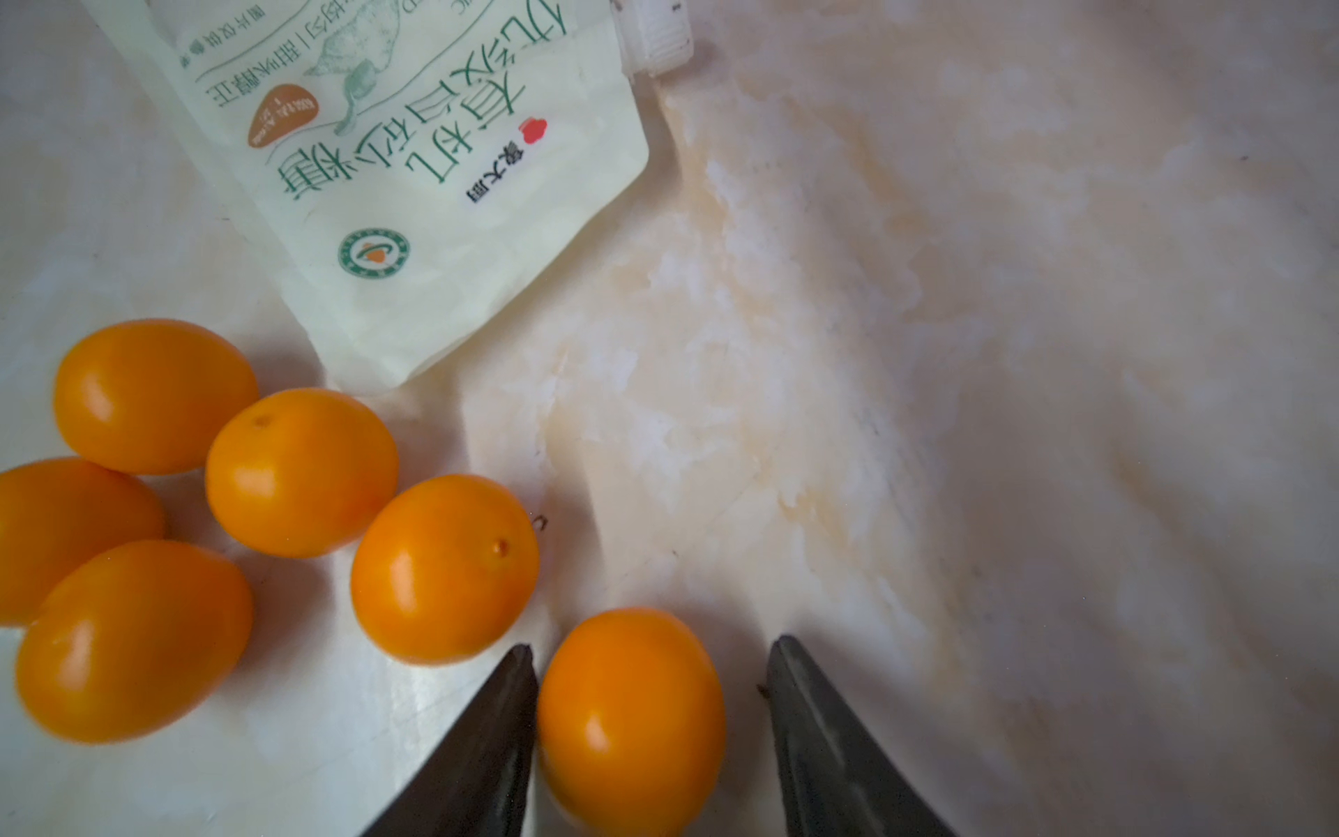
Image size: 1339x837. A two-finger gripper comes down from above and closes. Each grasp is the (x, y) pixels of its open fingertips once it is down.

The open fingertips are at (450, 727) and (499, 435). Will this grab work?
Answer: Yes

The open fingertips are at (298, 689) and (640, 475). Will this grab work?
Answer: Yes

